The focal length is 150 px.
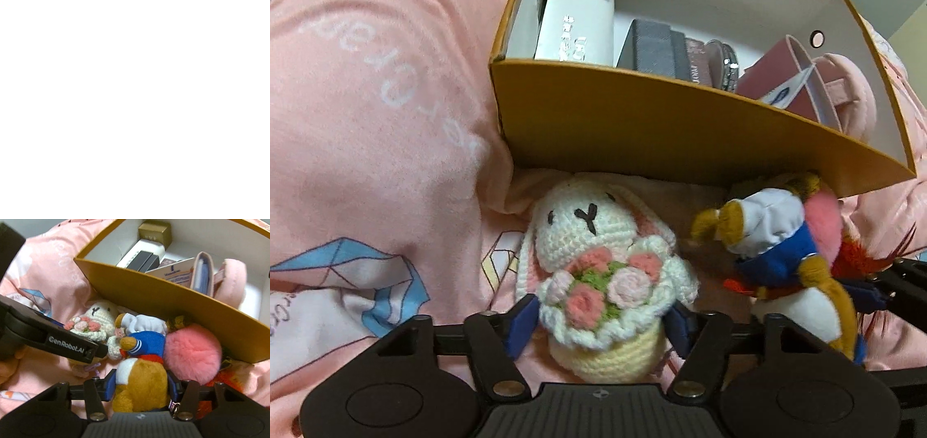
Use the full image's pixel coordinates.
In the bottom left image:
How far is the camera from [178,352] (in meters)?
0.15

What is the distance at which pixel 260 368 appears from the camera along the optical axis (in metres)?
0.16

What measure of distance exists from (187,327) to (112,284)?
0.12 metres

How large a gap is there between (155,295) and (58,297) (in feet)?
0.54

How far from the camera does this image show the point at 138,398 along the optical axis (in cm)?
10.0

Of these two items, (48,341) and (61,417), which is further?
(48,341)

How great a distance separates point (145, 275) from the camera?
0.15 m

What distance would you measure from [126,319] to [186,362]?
7.7cm

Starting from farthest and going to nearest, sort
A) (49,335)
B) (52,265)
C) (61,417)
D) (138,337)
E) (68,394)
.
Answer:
(52,265), (138,337), (49,335), (68,394), (61,417)

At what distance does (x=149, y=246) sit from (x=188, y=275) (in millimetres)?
170

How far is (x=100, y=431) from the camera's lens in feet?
0.15

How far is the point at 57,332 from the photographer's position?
0.342 ft

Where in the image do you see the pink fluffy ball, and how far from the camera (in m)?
[192,350], 0.150 m

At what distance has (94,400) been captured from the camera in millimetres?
68

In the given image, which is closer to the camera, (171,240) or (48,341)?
(48,341)

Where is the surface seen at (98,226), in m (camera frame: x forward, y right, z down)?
(0.272, -0.084, -0.230)

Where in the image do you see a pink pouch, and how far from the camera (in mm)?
[232, 281], 119 mm

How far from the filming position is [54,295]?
224 millimetres

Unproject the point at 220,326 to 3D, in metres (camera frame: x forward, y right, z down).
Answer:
(0.147, 0.094, -0.003)
